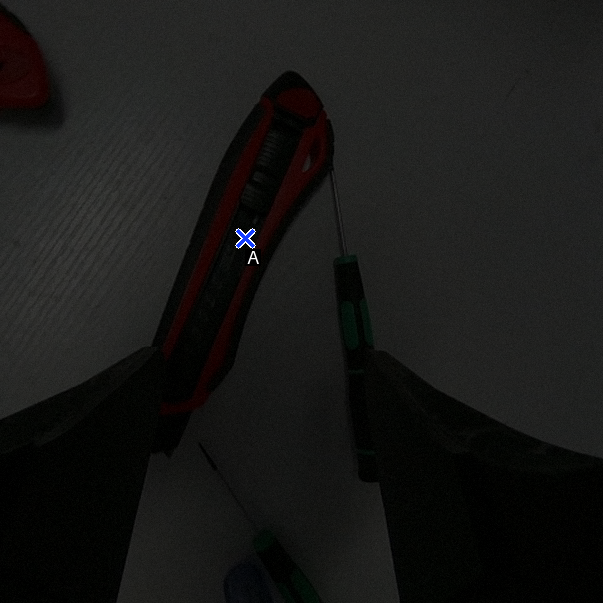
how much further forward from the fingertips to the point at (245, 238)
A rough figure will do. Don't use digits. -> six centimetres
